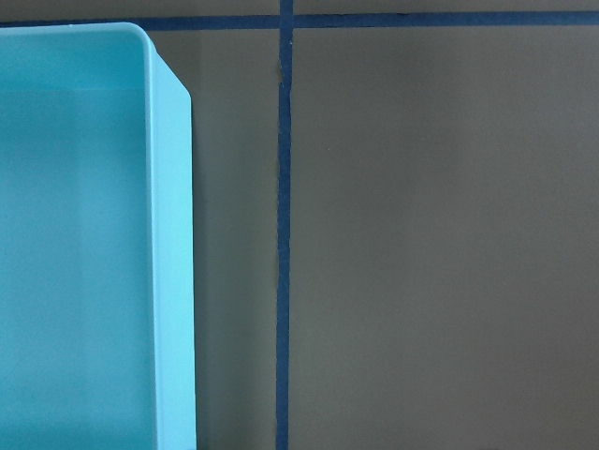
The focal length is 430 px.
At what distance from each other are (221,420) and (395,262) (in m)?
0.19

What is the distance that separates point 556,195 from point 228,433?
32.6 cm

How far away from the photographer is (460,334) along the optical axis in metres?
0.35

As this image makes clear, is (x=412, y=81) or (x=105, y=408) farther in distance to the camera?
(x=105, y=408)

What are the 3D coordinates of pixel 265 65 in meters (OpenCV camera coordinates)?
(-0.028, -0.126, 0.344)

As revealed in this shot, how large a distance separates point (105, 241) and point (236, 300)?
4.63 inches

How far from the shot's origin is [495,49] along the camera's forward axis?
1.096 ft

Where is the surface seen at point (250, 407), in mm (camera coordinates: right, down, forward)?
(-42, 152, 358)

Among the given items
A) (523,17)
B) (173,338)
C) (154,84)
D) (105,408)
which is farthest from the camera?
(105,408)

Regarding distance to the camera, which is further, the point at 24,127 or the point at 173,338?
the point at 24,127

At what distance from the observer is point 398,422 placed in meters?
0.35

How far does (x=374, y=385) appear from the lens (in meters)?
0.35

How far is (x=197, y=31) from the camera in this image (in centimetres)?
34.5

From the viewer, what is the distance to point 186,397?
32.9 cm

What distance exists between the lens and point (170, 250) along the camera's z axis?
0.29 metres

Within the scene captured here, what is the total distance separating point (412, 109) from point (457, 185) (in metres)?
0.07

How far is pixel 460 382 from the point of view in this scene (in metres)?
0.35

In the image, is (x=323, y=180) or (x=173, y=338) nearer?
(x=173, y=338)

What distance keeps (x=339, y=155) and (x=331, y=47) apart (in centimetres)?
8.4

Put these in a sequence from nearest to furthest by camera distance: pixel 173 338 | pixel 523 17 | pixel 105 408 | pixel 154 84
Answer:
pixel 154 84 → pixel 173 338 → pixel 523 17 → pixel 105 408

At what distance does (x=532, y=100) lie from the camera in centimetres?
33.5

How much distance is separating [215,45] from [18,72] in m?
0.14

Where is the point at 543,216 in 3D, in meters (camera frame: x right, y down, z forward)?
(0.190, -0.006, 0.339)
